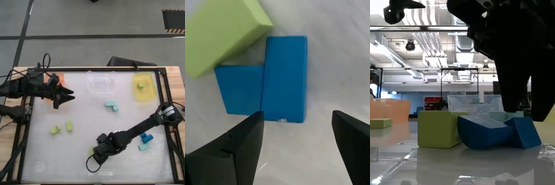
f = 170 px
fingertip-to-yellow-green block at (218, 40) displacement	Left 2 in / up 2 in / forward 0 in
